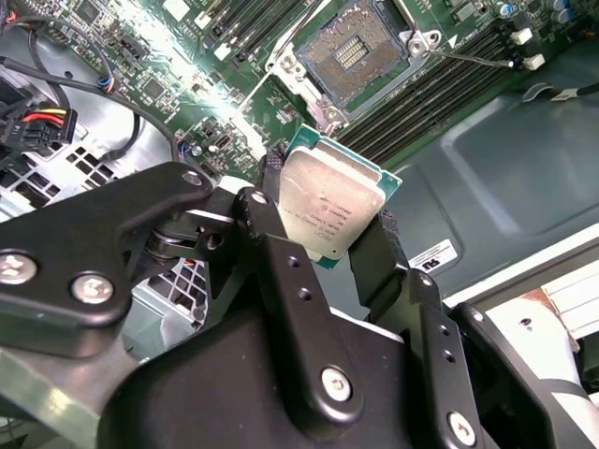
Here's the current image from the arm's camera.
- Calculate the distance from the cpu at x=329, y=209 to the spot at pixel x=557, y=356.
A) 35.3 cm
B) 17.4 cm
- A
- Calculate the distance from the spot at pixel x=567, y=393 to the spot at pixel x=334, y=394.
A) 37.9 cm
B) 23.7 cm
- A
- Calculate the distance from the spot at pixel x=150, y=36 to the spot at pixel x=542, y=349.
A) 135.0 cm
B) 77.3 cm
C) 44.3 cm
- C
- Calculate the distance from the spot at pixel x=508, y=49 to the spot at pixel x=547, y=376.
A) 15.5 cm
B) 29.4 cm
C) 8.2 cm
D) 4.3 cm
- B
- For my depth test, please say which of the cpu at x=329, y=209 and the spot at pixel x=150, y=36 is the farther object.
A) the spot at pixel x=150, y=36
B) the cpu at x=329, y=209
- A
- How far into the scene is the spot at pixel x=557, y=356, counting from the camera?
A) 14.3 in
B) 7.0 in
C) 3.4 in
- A
